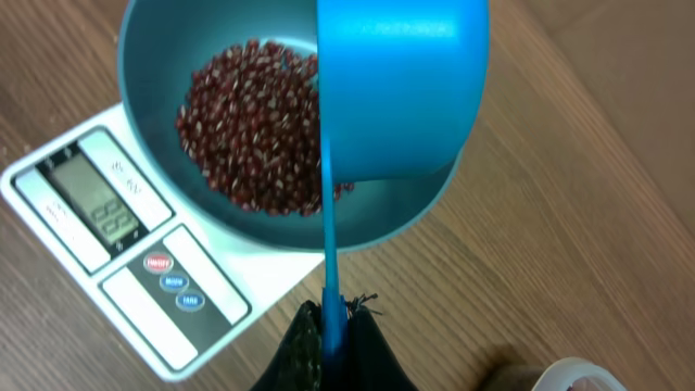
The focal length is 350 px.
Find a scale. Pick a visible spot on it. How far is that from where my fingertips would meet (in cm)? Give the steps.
Where the fingertips would meet: at (344, 323), depth ≈ 9.5 cm
Scale: at (181, 281), depth ≈ 20.5 cm
Forward = object depth - fingertip depth = 20.5 - 9.5 = 11.0 cm
Right of the fingertips ≈ -9.5 cm
Down from the fingertips ≈ 1.6 cm
Straight-line distance = √(forward² + right² + down²) = √(11.0² + (-9.5)² + 1.6²) = 14.6 cm
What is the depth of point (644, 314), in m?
0.362
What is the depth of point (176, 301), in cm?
20.3
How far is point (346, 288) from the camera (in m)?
0.258
